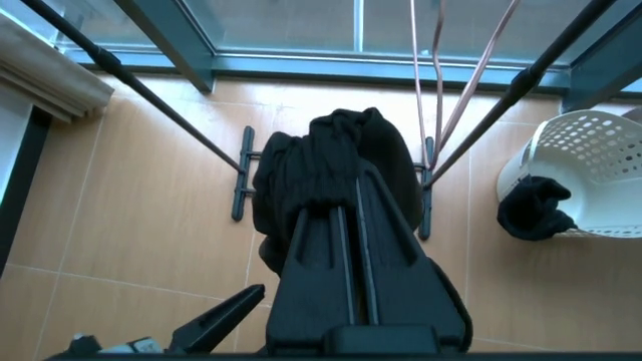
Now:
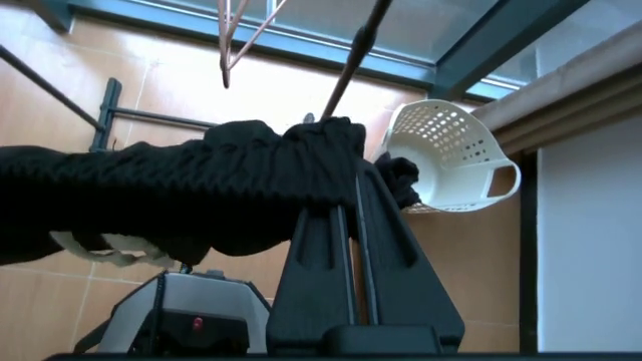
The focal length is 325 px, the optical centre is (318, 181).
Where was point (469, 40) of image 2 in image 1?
[621, 34]
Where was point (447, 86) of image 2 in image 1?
[592, 89]
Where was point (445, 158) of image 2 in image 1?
[596, 171]
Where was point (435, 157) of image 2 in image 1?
[581, 171]
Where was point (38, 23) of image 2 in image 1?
[190, 88]
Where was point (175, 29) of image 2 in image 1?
[294, 75]
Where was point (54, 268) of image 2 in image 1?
[214, 294]
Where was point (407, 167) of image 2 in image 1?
[555, 189]
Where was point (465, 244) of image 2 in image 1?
[635, 271]
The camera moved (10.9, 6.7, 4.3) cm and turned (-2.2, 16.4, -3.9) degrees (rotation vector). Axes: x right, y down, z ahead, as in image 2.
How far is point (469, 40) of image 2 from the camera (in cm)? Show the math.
Match in image 1: (621, 34)
Lens distortion: small
With the camera's turn undone = (621, 34) rotated by (2.2, -16.4, 3.9) degrees = (491, 63)
Parallax in y = 63 - 40 = 23 px
Pixels from centre = 63 - 181 = -118 px
Depth = (focal length * move down - pixels from centre * move ahead) / parallax = (325 * 6.7 - (-118) * 4.3) / 23 = (2177.5 - (-507.4)) / 23 = 2684.9 / 23 = 116.7 cm
